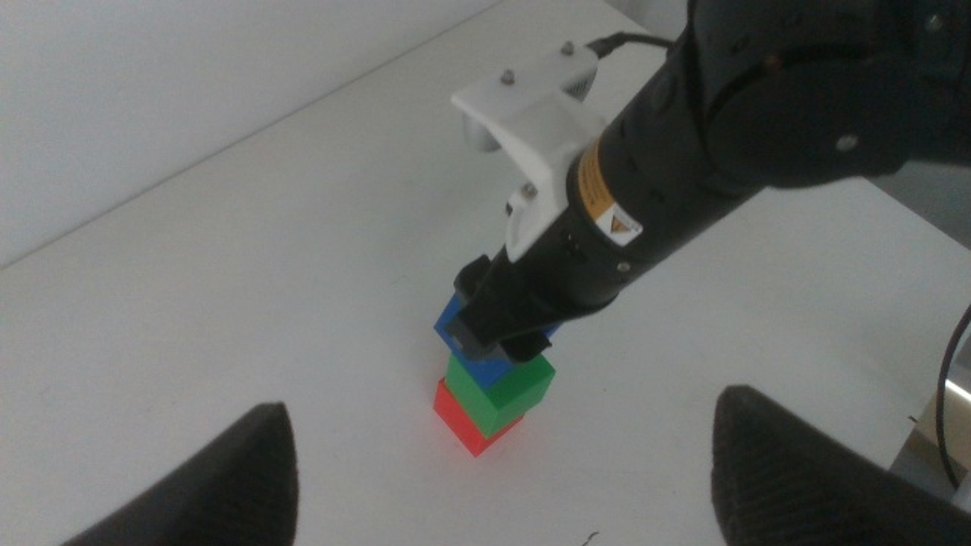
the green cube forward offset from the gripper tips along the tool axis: 27.1 centimetres
